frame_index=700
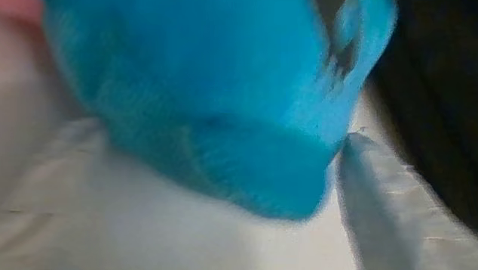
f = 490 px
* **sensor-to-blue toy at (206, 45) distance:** 12 centimeters.
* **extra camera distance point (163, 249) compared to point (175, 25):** 4 centimeters.
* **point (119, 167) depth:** 17 centimeters.
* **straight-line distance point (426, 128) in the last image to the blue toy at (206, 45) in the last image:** 18 centimeters.
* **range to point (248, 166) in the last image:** 12 centimeters.
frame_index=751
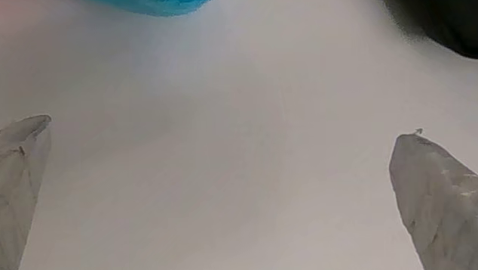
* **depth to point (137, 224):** 21 centimeters.
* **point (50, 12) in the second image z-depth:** 24 centimeters.
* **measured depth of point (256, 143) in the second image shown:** 25 centimeters.
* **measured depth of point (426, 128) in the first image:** 27 centimeters.
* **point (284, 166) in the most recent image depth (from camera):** 25 centimeters.
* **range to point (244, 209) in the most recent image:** 23 centimeters.
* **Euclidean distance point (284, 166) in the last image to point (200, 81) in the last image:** 6 centimeters.
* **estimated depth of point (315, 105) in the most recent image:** 27 centimeters.
